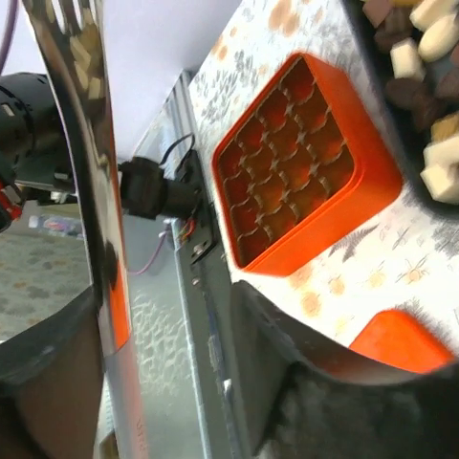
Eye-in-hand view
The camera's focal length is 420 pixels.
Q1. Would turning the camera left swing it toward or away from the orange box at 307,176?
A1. away from

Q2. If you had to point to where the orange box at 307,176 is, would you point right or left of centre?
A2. right

